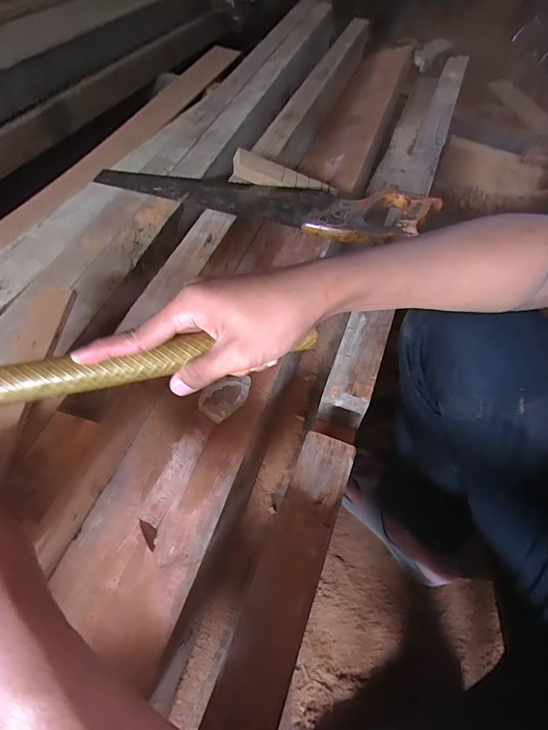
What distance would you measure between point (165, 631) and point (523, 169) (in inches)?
54.10

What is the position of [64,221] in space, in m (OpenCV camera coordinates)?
(-0.398, -0.273, 0.724)

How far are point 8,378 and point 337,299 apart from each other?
9.06 inches

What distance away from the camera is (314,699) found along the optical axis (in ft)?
1.878

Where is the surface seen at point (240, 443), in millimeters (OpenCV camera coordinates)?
(-37, 85, 418)

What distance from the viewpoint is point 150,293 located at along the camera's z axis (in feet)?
1.516

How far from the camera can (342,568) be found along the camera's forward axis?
26.24 inches

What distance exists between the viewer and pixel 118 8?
114.5 cm

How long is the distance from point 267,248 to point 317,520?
0.446 meters

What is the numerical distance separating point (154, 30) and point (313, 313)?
4.697 ft

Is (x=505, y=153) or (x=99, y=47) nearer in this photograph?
(x=505, y=153)

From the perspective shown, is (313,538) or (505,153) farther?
(505,153)

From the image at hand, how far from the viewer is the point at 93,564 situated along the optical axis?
0.362 metres

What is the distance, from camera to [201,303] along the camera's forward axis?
255 millimetres

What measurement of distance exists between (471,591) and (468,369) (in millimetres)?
472

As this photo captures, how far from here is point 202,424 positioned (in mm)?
432

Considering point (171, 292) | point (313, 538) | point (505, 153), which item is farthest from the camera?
point (505, 153)

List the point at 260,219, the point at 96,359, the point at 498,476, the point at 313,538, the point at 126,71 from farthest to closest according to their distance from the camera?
1. the point at 126,71
2. the point at 260,219
3. the point at 498,476
4. the point at 313,538
5. the point at 96,359

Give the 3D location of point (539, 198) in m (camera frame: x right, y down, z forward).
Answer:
(0.790, -0.495, 1.136)

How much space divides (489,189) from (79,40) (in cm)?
138.5

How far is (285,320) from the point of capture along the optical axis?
25.8 centimetres

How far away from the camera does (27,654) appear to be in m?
0.193

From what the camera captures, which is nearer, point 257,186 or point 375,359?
point 375,359
